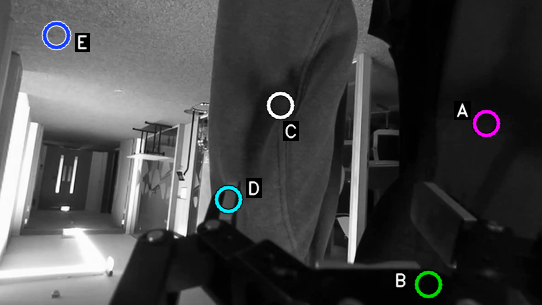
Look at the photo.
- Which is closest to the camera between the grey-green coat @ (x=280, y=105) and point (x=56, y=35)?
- the grey-green coat @ (x=280, y=105)
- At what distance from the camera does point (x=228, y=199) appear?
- Close to 13.4cm.
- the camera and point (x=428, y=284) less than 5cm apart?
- No
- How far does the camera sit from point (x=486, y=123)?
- I'd say 26.0cm.
